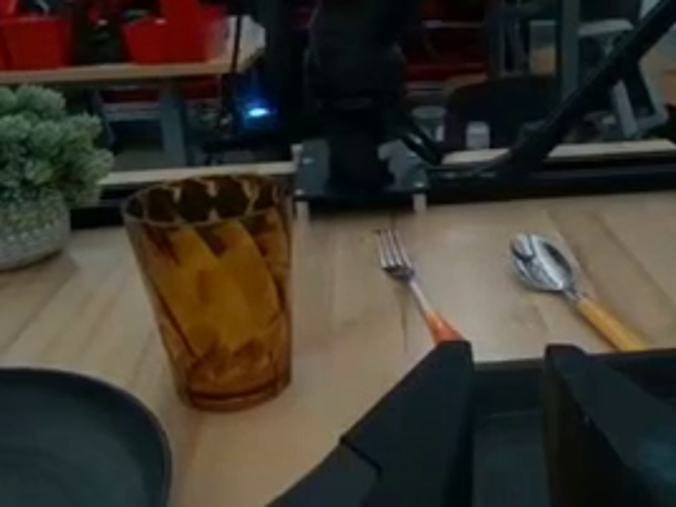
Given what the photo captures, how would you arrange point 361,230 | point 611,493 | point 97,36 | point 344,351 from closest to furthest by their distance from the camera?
point 611,493 < point 344,351 < point 361,230 < point 97,36

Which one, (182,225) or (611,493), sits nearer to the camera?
(611,493)

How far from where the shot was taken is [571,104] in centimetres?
77.8

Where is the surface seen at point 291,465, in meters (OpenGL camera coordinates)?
(-0.022, -0.107, -0.422)

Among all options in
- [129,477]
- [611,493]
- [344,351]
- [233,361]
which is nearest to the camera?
[611,493]

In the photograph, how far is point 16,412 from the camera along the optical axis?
1.494 feet

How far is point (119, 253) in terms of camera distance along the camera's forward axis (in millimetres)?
737

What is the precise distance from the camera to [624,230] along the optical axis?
69.0 cm

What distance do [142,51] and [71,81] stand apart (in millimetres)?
209

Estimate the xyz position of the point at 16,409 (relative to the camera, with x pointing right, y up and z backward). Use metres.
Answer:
(-0.167, -0.082, -0.456)

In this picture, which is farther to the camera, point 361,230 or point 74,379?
point 361,230

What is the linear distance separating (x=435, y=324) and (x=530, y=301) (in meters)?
0.078

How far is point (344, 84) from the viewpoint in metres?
0.695

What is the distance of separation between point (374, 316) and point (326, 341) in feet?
0.144

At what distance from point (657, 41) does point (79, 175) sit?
53.1 centimetres

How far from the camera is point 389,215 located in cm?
77.1

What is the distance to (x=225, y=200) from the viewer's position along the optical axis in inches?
19.39

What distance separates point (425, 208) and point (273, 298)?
348 mm

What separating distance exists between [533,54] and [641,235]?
7.565ft

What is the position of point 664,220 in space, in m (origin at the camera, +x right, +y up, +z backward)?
(0.294, 0.029, -0.703)

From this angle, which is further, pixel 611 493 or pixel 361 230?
pixel 361 230

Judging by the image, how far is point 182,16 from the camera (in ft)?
7.780

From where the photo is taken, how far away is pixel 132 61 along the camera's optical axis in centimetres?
241.5
